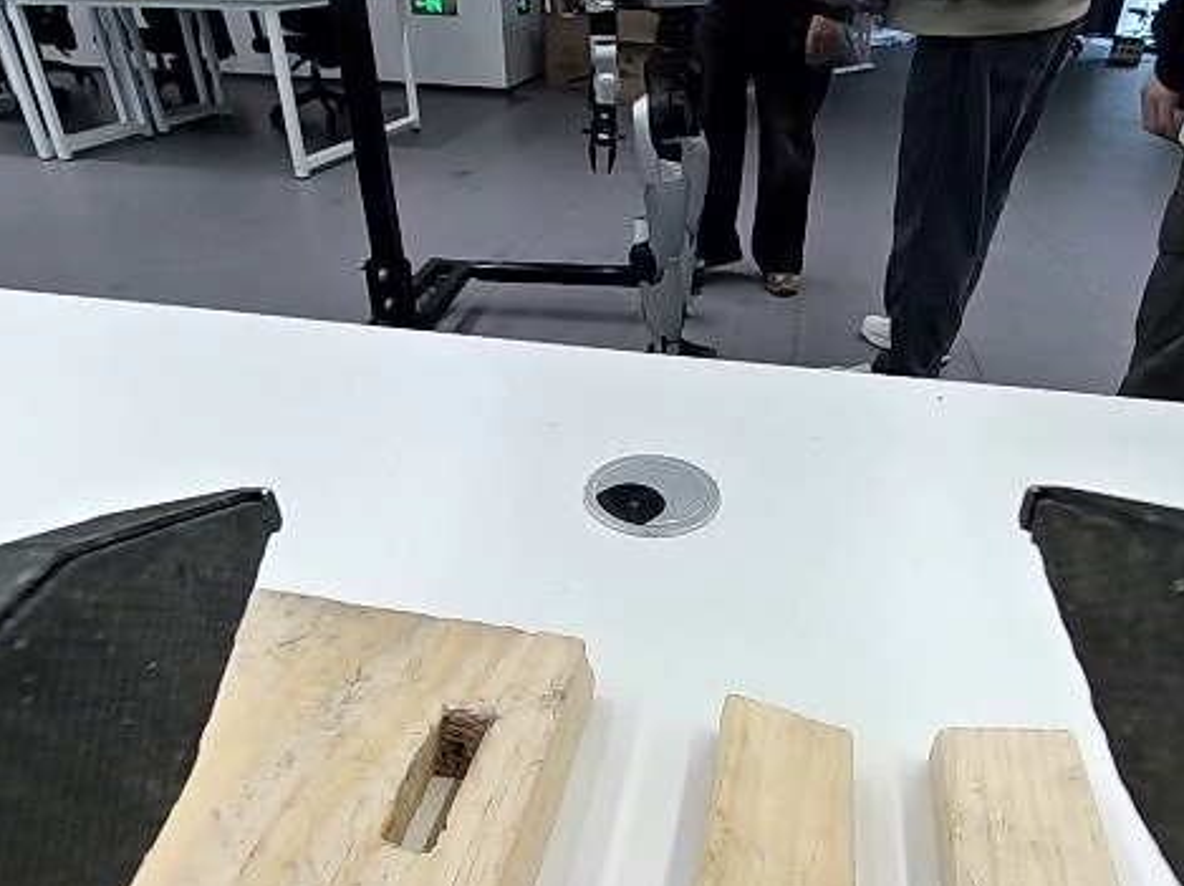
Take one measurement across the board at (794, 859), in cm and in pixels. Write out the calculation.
Actual size: about 3.5 cm
Edges: (703, 859), (852, 859)
Size in pixels = 852 - 703 = 149 px
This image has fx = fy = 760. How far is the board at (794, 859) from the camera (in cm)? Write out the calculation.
Distance = focal length * actual size / size in pixels = 760 * 3.5 / 149 = 17.9 cm
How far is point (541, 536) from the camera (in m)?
0.306
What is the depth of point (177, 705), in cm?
7.7
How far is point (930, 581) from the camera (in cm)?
28.9
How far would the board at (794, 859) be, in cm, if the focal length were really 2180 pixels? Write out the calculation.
Distance = focal length * actual size / size in pixels = 2180 * 3.5 / 149 = 51.2 cm
